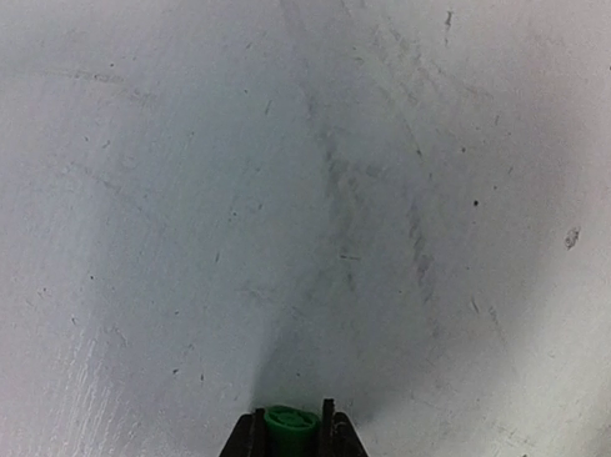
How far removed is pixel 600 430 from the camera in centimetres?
10.2

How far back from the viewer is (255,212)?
0.297 feet

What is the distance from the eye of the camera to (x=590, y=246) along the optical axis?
0.10 meters

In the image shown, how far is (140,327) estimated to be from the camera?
3.64 inches

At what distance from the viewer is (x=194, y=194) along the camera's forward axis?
89 mm

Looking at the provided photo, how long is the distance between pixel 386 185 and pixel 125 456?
0.317ft

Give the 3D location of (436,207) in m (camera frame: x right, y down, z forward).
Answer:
(0.029, -0.004, 0.092)

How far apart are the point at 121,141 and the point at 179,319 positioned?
4.2cm

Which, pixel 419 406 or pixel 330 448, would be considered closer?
pixel 330 448

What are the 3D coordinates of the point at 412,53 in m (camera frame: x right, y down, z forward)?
(0.024, -0.039, 0.088)

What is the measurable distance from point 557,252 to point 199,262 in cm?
8.7

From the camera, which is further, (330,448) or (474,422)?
(474,422)

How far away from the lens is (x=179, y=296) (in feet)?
0.30

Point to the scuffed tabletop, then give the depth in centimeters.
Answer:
(307, 170), 9.0 centimeters

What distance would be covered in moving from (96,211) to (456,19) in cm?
9.5

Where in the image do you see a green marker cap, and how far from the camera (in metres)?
(289,426), 0.083 metres

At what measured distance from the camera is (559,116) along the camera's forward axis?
91 millimetres

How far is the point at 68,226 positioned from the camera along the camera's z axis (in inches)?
3.51
